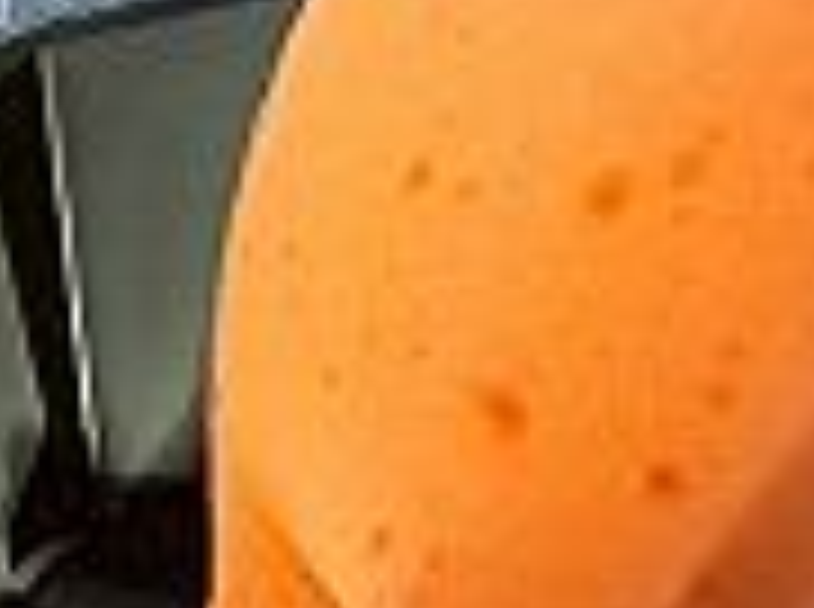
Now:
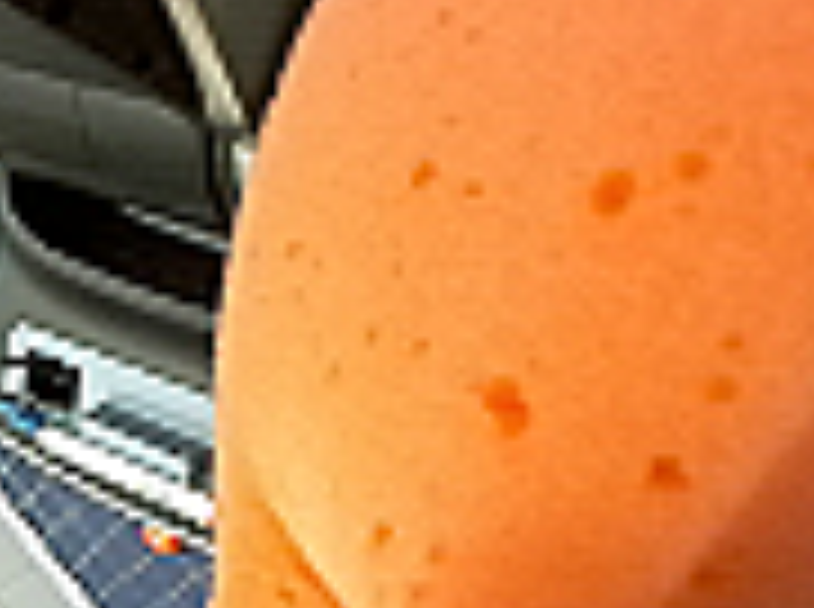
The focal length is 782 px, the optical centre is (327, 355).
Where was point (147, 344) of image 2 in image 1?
out of view
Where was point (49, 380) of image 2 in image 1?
out of view
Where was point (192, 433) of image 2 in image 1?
out of view
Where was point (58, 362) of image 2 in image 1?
out of view
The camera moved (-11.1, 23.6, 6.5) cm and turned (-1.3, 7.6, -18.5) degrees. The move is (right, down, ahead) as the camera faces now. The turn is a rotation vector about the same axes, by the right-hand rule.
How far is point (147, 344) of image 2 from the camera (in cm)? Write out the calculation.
Same point in image 1: out of view, so can't triangulate
Estimated depth ≈ 41.1 cm
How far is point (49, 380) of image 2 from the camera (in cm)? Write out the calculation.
Same point in image 1: out of view, so can't triangulate
Estimated depth ≈ 44.1 cm
